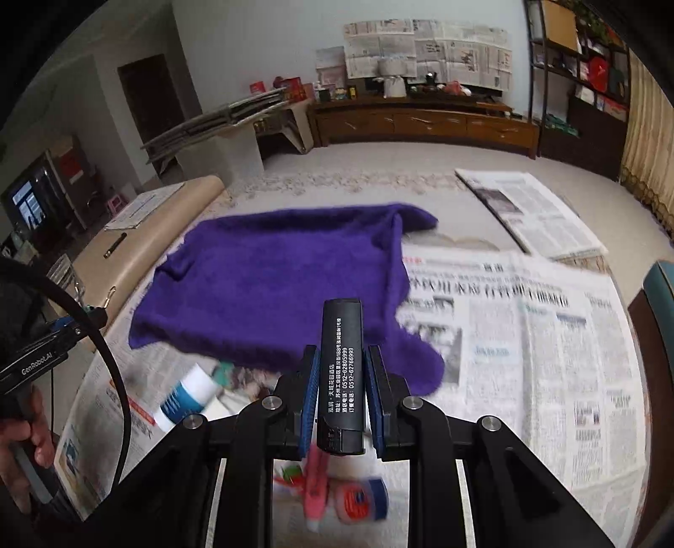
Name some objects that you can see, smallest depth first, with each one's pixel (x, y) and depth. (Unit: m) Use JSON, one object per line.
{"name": "pink tube", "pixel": [315, 494], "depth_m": 0.143}
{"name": "white blue bottle", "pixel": [196, 389], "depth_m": 0.193}
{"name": "purple towel", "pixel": [251, 291], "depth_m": 0.303}
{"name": "newspaper", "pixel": [541, 222], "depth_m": 0.311}
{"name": "newspaper", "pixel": [133, 214], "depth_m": 0.522}
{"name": "wooden tv cabinet", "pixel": [369, 118], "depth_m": 1.667}

